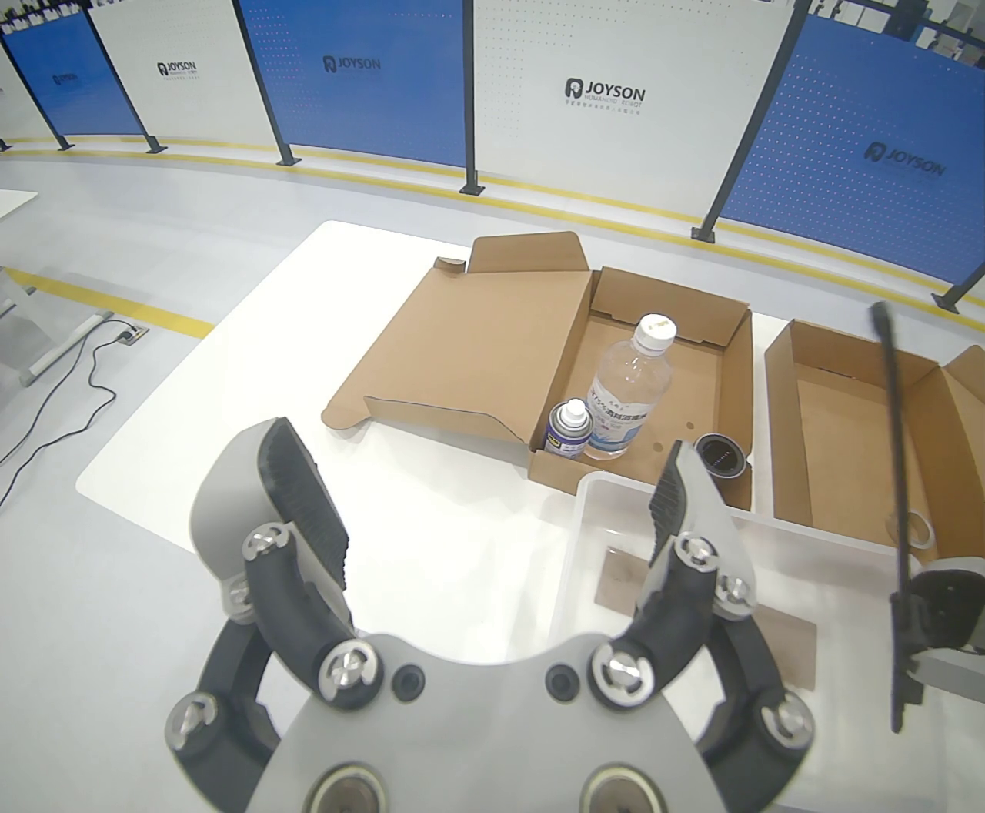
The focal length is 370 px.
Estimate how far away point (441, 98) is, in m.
2.053
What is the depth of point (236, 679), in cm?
7.2
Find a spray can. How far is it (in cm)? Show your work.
Pixel: (569, 424)
Endpoints: (548, 423), (591, 432)
Apparent span = √((591 - 548)² + (432 - 423)²) = 44 px
True span ≈ 4.1 cm
Distance from the camera = focal length × true span / apparent span = 370 × 4.1 / 44 = 34.5 cm
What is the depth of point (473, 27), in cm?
173.7
